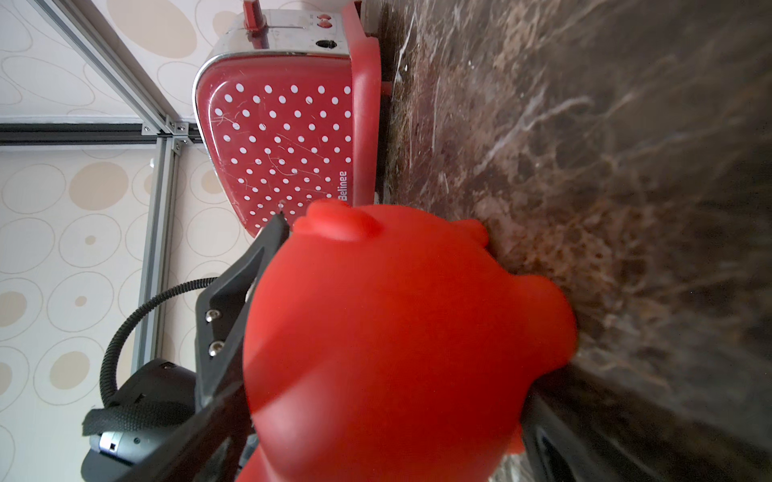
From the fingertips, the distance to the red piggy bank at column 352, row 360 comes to 3.1 cm.
